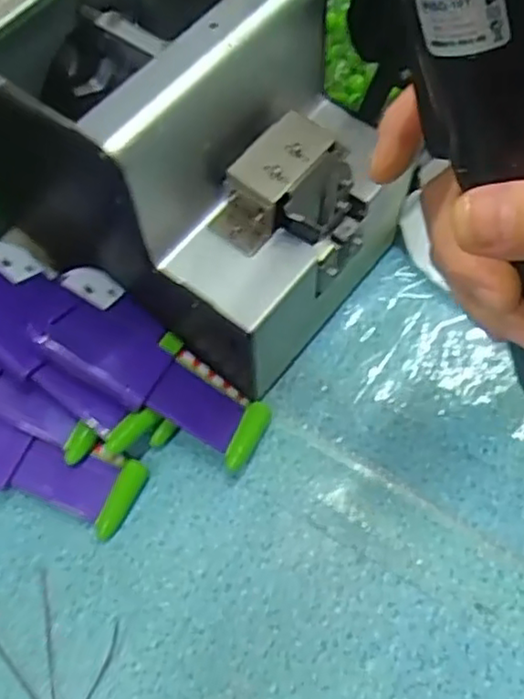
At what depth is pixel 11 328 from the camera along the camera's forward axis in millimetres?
316

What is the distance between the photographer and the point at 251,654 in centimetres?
29.9

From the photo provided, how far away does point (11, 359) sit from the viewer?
12.32 inches

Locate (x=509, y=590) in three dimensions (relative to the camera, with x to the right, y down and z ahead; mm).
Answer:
(111, 108, 308)

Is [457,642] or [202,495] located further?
[202,495]

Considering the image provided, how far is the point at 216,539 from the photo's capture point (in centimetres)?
32.0

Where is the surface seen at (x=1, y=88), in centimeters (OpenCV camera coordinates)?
(-9.8, -9.9, 25.7)

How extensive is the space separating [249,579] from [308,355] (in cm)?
11.7

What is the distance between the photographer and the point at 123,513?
32.4 centimetres

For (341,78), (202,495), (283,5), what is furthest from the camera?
(341,78)

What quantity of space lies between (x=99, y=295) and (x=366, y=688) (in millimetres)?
214

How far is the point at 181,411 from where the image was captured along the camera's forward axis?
1.054ft

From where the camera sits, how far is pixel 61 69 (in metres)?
0.310

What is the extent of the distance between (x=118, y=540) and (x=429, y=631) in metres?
0.146

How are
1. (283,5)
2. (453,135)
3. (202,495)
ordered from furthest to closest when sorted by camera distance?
1. (202,495)
2. (283,5)
3. (453,135)

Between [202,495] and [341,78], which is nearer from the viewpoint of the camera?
[202,495]

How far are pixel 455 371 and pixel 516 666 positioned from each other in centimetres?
13.8

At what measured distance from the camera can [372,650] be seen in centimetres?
29.8

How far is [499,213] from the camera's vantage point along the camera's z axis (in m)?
0.185

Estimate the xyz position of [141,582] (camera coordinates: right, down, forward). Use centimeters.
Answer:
(-5.5, 10.6, 31.3)

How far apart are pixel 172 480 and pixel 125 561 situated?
4.3 centimetres

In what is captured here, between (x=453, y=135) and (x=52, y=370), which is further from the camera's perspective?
(x=52, y=370)

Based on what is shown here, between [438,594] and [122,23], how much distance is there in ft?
0.923
